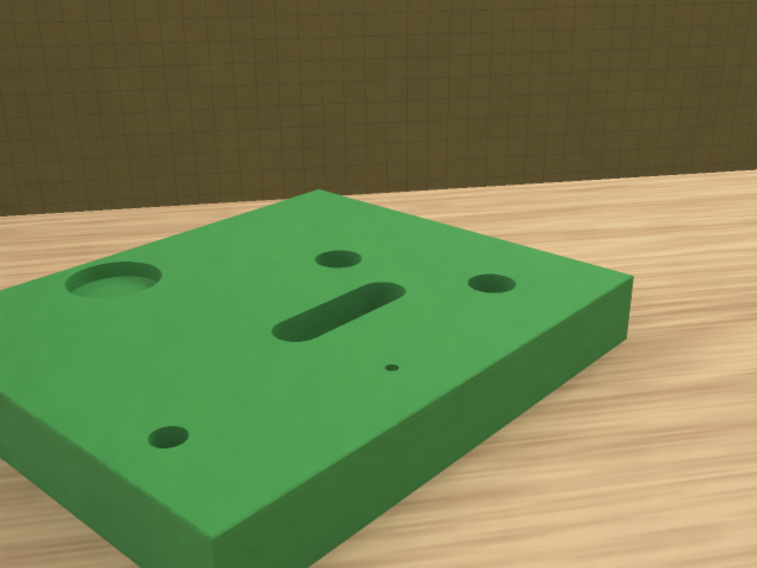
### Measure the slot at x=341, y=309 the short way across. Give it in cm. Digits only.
1.8

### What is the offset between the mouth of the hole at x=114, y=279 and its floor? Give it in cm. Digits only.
0.7

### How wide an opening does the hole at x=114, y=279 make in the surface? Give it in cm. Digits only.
3.7

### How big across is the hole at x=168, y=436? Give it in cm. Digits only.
1.1

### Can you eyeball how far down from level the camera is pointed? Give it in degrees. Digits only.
23

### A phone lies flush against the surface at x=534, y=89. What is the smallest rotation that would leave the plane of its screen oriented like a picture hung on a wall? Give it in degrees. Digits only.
0

